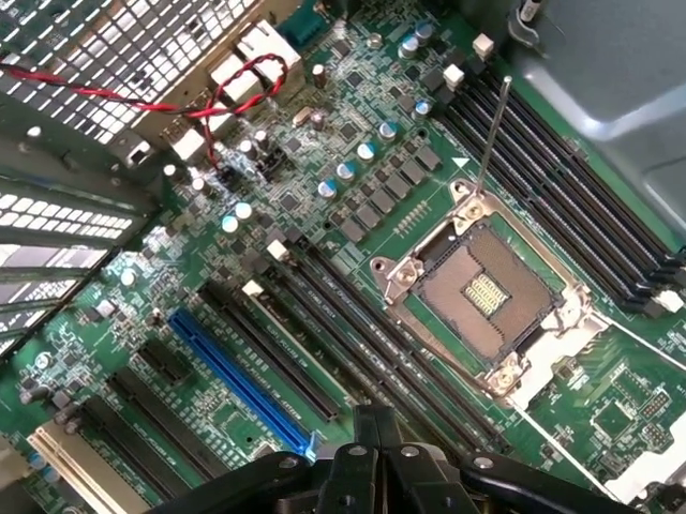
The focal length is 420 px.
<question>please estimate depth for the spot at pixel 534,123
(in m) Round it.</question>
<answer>0.21</answer>
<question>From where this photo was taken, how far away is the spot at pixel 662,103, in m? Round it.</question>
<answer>0.17</answer>
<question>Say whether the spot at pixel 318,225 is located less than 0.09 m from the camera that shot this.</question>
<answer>No</answer>
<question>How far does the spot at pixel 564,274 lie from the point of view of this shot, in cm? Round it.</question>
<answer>21</answer>
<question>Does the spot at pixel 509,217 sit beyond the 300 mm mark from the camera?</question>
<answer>No</answer>
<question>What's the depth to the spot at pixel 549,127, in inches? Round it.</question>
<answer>8</answer>
